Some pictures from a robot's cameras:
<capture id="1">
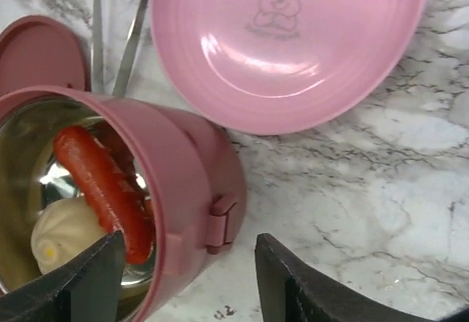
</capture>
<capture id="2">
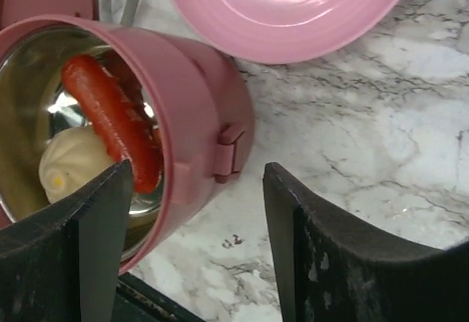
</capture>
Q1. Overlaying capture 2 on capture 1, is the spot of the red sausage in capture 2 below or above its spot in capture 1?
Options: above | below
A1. above

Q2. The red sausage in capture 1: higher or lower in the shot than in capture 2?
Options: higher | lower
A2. lower

